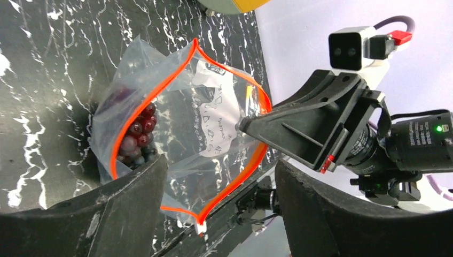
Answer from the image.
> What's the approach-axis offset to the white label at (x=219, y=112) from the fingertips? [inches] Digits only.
2.3
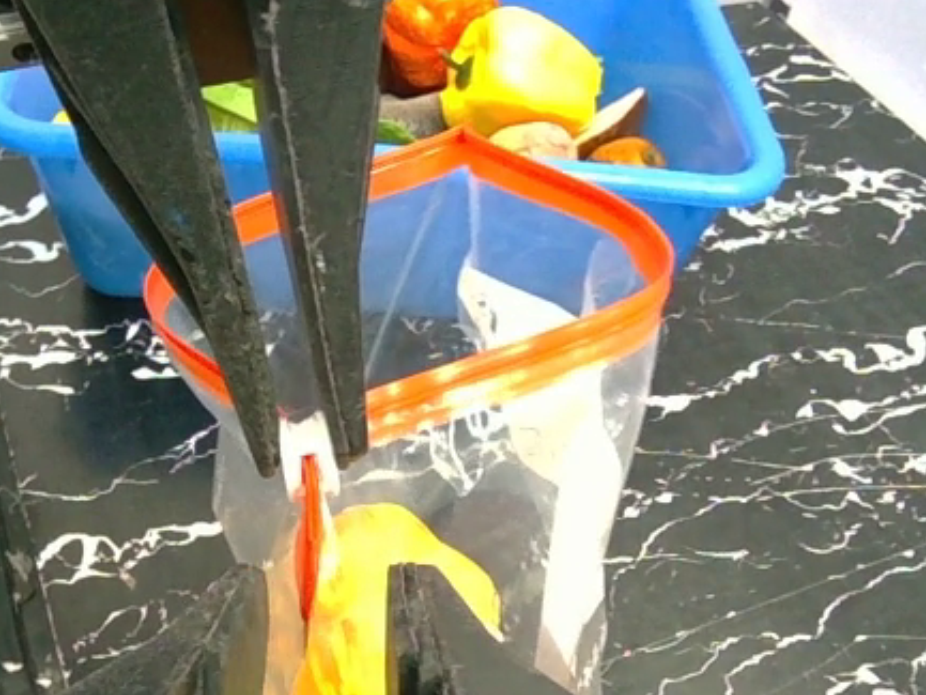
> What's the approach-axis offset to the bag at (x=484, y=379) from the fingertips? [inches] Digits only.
1.9
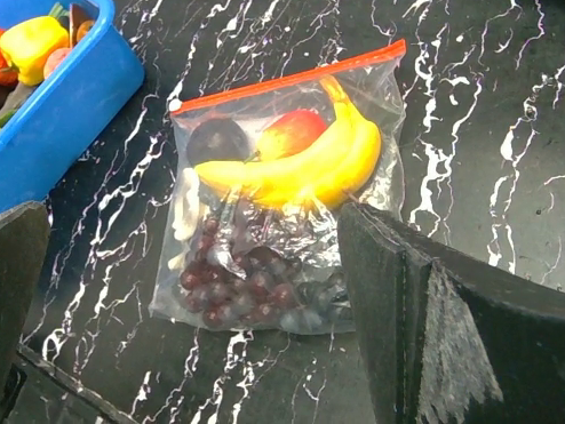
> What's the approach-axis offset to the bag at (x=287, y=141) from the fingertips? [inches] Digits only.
8.2
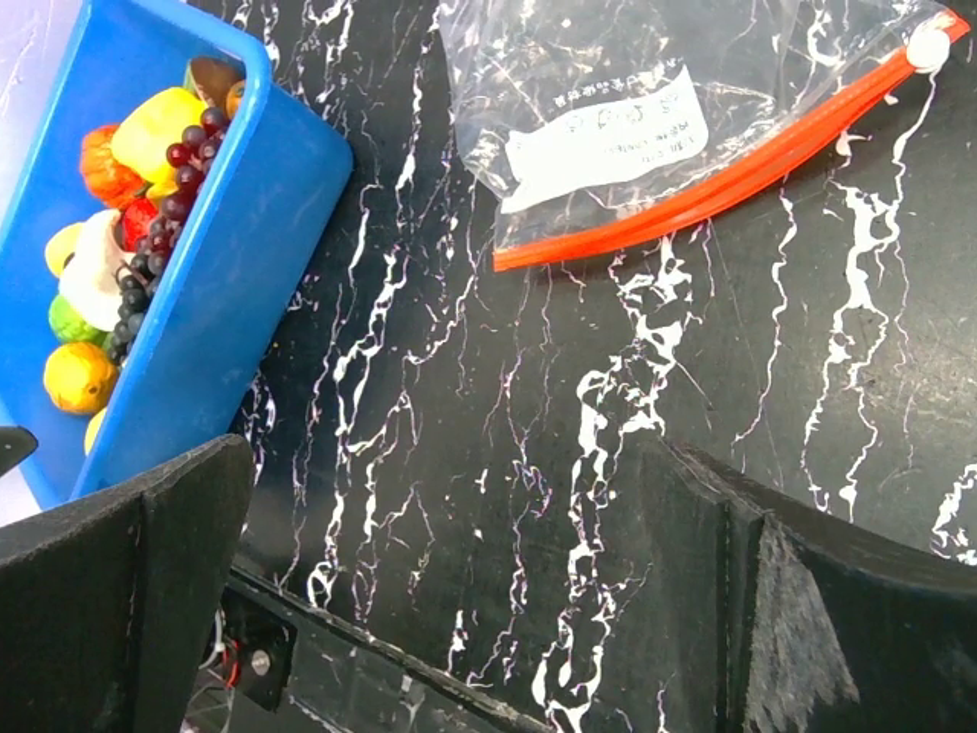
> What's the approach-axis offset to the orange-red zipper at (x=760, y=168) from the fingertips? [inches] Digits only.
8.2
